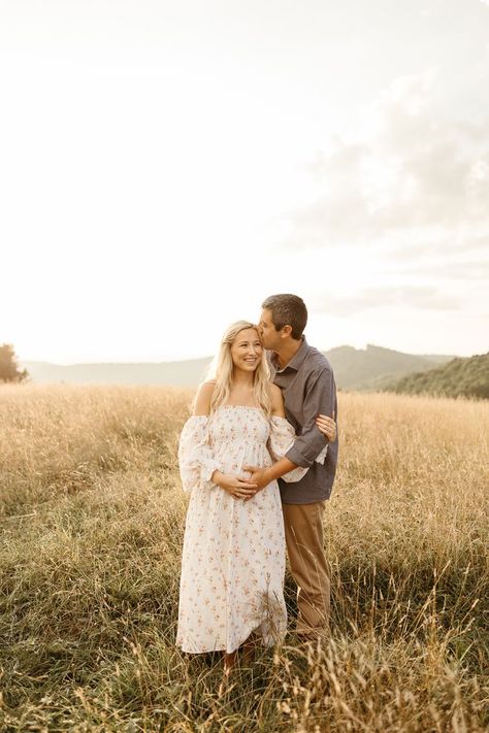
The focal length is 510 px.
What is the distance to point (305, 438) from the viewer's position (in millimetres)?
2848

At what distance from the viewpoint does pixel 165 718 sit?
2.44 m

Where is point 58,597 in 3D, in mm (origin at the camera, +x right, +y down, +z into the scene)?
(-1405, 1744, 3824)

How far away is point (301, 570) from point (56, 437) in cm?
525

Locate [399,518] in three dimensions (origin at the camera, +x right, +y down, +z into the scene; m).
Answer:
(1.33, 1.30, 4.35)

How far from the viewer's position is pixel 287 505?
3.16 m

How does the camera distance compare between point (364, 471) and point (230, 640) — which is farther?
point (364, 471)

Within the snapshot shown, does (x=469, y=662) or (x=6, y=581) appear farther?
(x=6, y=581)

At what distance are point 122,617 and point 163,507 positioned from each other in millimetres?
1378

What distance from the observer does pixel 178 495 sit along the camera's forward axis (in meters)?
4.97

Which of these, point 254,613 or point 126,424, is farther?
point 126,424

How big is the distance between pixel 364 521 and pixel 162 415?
5146 mm

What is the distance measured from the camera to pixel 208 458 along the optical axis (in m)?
2.89

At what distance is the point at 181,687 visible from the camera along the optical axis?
8.52 feet

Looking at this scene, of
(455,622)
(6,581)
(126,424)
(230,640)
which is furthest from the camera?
(126,424)

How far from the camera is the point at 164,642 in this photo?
120 inches

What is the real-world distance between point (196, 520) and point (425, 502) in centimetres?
265

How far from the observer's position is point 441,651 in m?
2.01

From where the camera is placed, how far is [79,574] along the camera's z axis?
13.2 ft

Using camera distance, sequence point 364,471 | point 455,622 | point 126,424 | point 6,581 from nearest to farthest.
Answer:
point 455,622 < point 6,581 < point 364,471 < point 126,424

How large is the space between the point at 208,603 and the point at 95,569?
5.09ft

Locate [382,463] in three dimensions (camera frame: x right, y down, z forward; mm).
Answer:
(1692, 1192, 6227)

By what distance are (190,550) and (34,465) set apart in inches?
166
